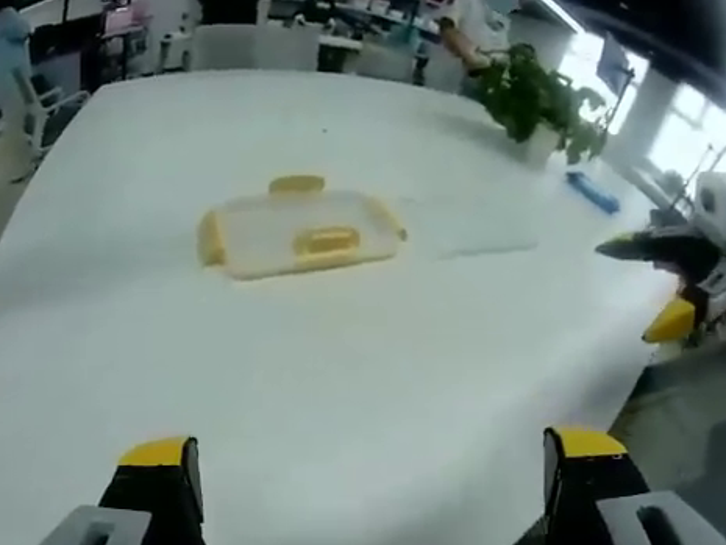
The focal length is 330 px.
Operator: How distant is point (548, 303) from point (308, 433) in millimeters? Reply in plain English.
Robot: The distance from point (308, 433) to point (548, 303) is 300 millimeters.
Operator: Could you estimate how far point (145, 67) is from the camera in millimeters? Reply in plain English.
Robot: The z-distance from the camera to point (145, 67) is 2704 millimeters.
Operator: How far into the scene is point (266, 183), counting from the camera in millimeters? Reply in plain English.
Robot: The distance between the lens and point (266, 183) is 379 millimeters.
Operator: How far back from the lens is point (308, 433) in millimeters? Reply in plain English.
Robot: Relative to the camera, point (308, 433) sits at a depth of 186 millimeters.
